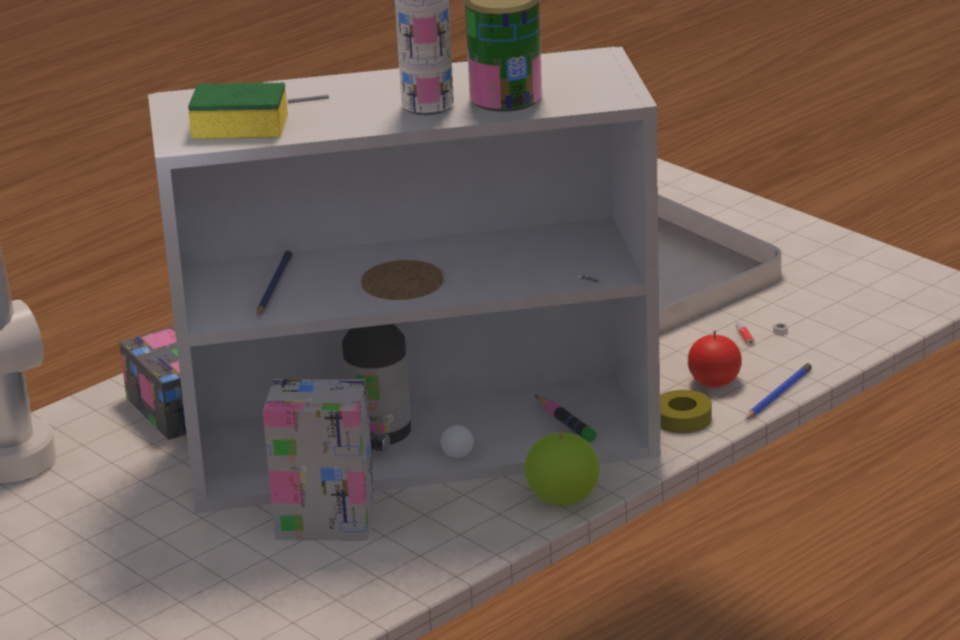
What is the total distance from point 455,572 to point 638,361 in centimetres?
33.6

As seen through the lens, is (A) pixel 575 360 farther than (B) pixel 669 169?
No

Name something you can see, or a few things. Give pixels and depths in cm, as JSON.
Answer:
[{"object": "coaster", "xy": [402, 279], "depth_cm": 259.0}, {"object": "marker", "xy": [568, 419], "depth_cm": 269.4}]

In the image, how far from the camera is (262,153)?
2.431 m

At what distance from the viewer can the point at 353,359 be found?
264.3 cm

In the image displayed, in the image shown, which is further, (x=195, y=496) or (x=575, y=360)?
(x=575, y=360)

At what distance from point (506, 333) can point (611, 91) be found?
36.0 centimetres

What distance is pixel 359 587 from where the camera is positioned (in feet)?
8.087

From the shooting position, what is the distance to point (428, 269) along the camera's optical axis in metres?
2.608

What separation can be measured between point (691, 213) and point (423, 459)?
0.650m

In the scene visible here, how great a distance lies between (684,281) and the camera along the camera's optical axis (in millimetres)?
3026

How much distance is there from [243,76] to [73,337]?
4.110 feet

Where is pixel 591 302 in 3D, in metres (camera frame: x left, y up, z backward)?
(-0.124, 0.019, -2.756)

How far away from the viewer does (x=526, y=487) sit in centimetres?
262.0

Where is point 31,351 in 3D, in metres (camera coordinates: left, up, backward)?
(0.477, -0.034, -2.632)

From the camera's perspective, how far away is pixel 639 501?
8.549ft

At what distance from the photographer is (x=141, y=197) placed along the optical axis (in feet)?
16.384

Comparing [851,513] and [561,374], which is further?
[851,513]
